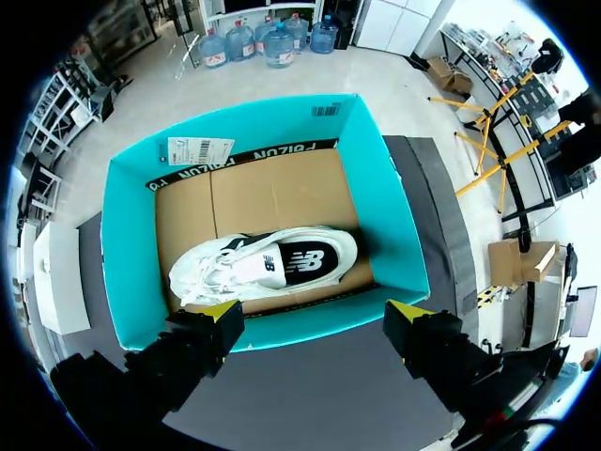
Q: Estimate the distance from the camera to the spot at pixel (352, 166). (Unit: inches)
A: 12.5
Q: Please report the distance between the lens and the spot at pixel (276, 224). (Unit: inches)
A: 13.2
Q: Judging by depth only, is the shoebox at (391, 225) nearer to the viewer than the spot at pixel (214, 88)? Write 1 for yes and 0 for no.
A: 1
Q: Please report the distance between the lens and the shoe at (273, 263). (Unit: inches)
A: 9.2
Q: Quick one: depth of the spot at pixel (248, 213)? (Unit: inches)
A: 13.1
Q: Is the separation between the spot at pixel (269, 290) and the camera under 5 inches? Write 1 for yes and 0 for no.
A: 0
